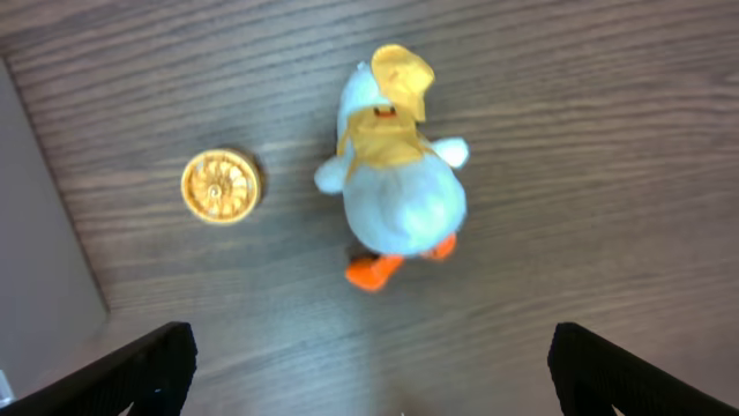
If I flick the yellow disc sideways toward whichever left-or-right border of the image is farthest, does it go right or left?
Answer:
right
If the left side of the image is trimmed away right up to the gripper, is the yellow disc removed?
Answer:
yes
